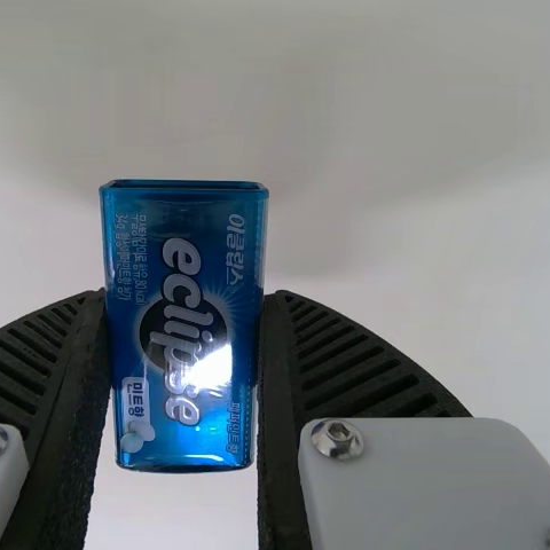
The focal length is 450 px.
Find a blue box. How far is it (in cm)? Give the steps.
Pixel: (183, 241)
Edge pixels: (178, 471), (184, 181)
Apparent size = sqrt((184 - 178)^2 + (471 - 181)^2) = 290 px
Actual size: about 7.2 cm
Depth = focal length * actual size / apparent size = 450 * 7.2 / 290 = 11.2 cm
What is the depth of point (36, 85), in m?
0.175
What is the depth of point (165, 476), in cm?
21.5
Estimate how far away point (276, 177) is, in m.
0.181
